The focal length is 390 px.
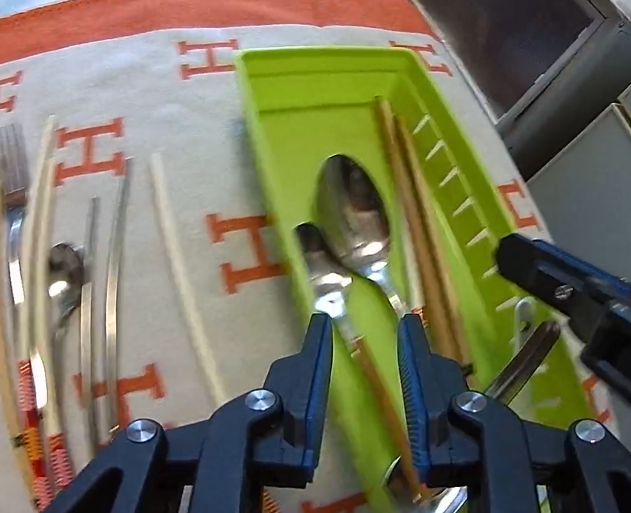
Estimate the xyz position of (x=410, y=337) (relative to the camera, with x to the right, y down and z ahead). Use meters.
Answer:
(0.026, 0.022, 0.104)

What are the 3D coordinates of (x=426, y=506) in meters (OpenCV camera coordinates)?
(0.047, 0.116, 0.148)

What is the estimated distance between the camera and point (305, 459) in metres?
0.070

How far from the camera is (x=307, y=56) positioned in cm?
20.7

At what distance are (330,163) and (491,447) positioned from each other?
0.162m

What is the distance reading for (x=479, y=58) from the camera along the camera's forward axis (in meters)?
0.607

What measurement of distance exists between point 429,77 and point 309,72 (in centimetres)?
7.4

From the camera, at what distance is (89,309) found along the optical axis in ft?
0.554

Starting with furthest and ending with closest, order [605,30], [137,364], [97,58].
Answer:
1. [605,30]
2. [97,58]
3. [137,364]

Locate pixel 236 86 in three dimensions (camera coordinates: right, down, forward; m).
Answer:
(-0.055, -0.112, 0.239)

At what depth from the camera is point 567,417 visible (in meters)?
0.161

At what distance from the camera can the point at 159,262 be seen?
18.7 cm

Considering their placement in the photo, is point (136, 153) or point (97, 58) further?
point (97, 58)

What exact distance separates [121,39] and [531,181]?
24.95 inches

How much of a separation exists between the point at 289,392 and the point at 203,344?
104 mm

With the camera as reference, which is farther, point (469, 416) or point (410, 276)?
point (410, 276)

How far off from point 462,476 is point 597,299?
0.214 ft

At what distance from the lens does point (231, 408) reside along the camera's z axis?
0.257ft

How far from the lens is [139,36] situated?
0.791 ft

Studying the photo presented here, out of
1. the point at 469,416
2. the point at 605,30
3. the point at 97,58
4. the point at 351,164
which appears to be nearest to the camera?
the point at 469,416

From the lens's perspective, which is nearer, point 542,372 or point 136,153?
point 542,372

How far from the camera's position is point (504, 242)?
0.461 ft

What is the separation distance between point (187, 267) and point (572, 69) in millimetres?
575
